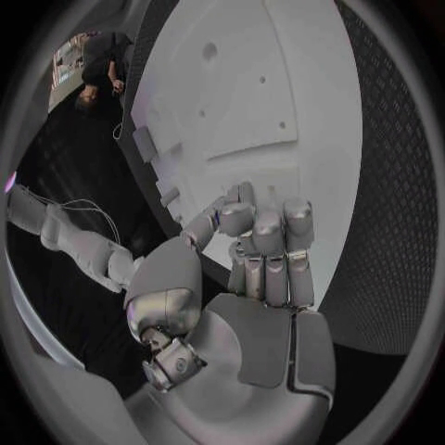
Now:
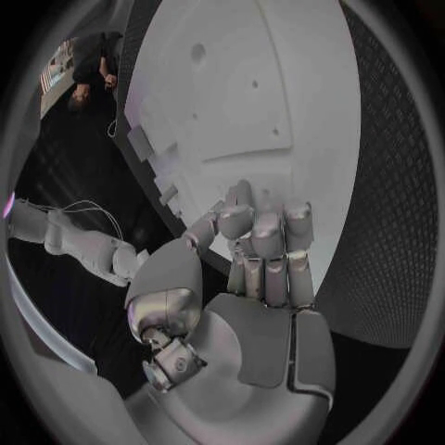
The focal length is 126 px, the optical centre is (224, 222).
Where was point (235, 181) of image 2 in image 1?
[238, 180]
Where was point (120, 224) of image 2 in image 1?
[119, 229]
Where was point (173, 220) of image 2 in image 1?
[173, 225]
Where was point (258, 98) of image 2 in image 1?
[265, 93]
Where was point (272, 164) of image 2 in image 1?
[277, 160]
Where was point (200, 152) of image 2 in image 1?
[205, 150]
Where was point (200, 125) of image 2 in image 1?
[207, 122]
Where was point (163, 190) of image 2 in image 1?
[164, 192]
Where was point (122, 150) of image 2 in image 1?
[126, 153]
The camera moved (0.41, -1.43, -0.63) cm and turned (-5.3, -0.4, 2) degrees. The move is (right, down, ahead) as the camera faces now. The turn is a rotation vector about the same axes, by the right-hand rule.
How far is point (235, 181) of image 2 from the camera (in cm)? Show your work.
Same point in image 1: (238, 180)
Lens distortion: too large to triangulate
Depth ≈ 13.4 cm
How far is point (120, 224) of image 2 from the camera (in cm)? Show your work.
Same point in image 1: (119, 229)
Lens distortion: too large to triangulate
Depth ≈ 65.3 cm
